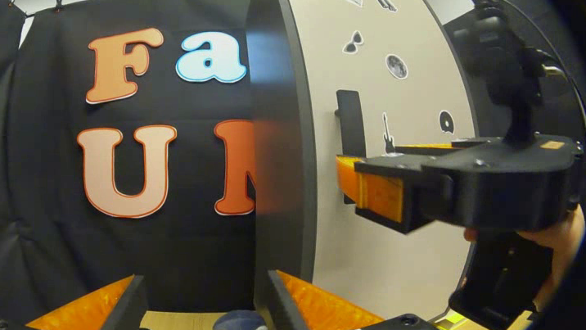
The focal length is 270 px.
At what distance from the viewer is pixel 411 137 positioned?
0.362 meters

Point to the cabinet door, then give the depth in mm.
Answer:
[385,254], 346 mm

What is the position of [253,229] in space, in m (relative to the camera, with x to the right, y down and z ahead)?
(-0.108, 0.215, 0.743)

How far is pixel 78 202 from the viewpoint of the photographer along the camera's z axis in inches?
23.40

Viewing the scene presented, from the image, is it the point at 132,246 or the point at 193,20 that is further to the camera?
the point at 193,20

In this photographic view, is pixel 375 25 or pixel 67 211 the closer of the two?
pixel 375 25

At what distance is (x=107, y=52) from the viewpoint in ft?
2.154

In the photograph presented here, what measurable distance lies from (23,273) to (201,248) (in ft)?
2.080

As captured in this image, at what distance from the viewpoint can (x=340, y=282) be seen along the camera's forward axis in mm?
327

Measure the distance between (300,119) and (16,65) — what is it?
108.5 cm

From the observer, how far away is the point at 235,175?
0.728 metres

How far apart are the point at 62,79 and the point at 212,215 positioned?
75.0 cm

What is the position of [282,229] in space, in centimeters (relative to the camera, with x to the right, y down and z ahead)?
(-1.2, 11.6, 41.0)

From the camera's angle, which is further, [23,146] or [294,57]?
[23,146]

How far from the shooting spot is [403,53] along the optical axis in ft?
1.222

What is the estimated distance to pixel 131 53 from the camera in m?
0.686

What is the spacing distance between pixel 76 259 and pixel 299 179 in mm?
804

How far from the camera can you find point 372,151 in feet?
1.116
